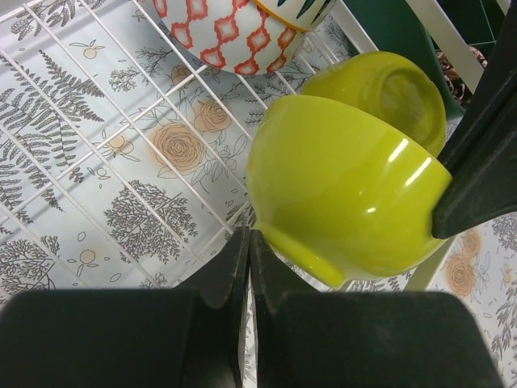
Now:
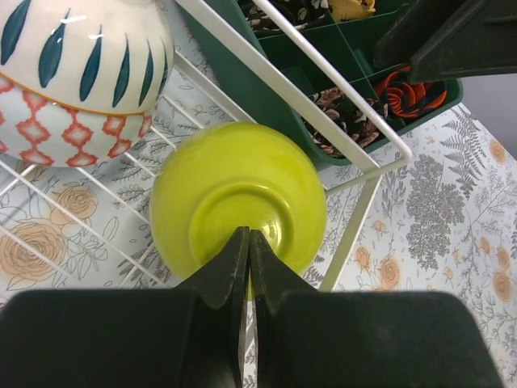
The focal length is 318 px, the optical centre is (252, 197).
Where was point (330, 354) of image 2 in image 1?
on the gripper
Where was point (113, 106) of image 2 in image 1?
[297, 17]
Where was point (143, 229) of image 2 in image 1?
hidden
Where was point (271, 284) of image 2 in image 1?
on the gripper
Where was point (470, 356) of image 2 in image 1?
on the gripper
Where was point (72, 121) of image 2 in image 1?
[260, 25]
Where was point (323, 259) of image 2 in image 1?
hidden
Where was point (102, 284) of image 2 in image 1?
[229, 190]
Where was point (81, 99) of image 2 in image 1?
[278, 4]
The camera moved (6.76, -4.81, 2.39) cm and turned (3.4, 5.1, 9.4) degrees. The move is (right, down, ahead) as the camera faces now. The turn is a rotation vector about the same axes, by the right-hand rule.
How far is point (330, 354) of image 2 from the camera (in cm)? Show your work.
Match in image 1: it moves with the camera, so can't triangulate
Depth ≈ 3.0 cm
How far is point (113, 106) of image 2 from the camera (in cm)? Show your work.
Match in image 1: (297, 17)
Lens distortion: small
Without the rotation = (297, 17) rotated by (-3.4, -5.1, -9.4) degrees = (240, 39)
Disparity in x = 240 − 113 = 127 px
Pixels from centre = 240 − 252 = -12 px
Depth = (focal length × move right − pixels from centre × move ahead) ÷ disparity = (318 × 6.76 − (-12) × 2.39) ÷ 127 = (2149.68 − (-28.68)) ÷ 127 = 2178.36 ÷ 127 = 17.2 cm
